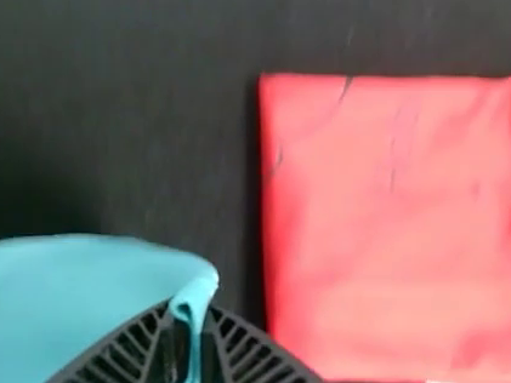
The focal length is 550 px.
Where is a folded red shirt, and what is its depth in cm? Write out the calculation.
Location: (412, 221)
Endpoints: (432, 78), (432, 381)
Size in pixels = 381 - 78 = 303 px
Real size ~ 15.4 cm
Distance from the camera = focal length * real size / size in pixels = 550 * 15.4 / 303 = 28.0 cm
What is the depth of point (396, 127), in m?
0.281
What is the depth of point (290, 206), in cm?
26.2
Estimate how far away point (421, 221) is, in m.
0.267
